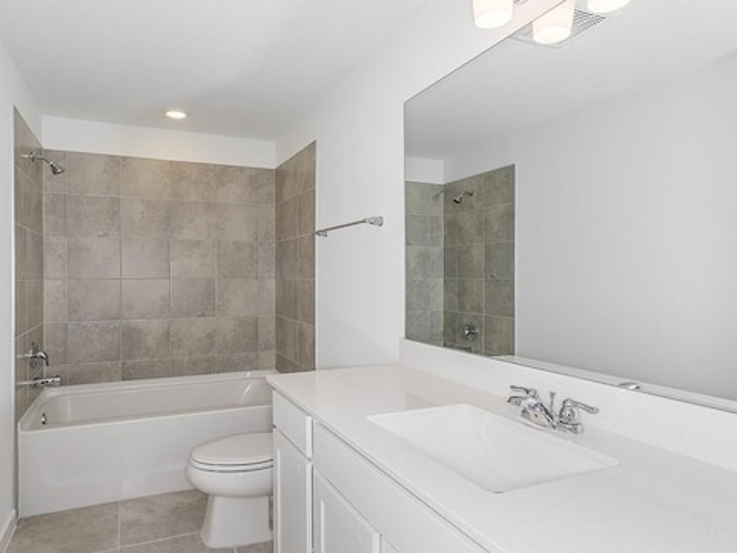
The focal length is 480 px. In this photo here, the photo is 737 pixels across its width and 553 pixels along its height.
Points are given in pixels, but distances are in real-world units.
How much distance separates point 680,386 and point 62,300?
3379mm

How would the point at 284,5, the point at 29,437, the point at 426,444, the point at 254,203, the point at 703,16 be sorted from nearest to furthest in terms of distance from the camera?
the point at 703,16, the point at 426,444, the point at 284,5, the point at 29,437, the point at 254,203

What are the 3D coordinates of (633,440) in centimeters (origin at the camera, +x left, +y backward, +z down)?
(-61, -118, 38)

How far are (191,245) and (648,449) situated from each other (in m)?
3.12

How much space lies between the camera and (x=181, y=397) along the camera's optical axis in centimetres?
328

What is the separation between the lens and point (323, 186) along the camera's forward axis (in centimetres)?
291

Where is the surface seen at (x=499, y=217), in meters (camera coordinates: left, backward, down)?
(-0.44, -1.67, -0.20)

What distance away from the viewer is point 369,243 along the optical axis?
7.78 feet

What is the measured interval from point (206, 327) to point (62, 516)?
4.98 ft

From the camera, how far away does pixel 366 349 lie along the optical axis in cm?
239

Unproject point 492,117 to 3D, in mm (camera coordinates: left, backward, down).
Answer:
(-418, -1688, -545)

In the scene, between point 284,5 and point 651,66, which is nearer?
point 651,66

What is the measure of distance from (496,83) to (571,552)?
1.42m

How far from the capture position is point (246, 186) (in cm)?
370

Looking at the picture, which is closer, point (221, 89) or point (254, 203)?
point (221, 89)

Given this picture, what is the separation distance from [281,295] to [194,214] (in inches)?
35.4

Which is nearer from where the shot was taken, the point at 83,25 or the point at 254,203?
the point at 83,25

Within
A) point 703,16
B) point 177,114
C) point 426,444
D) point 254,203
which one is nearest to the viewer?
point 703,16

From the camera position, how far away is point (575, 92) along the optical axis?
1.40 metres

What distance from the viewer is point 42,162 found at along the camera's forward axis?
9.79 feet

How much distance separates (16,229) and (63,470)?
1.28m

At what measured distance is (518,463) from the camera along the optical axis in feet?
4.12

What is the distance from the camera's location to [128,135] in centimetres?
329
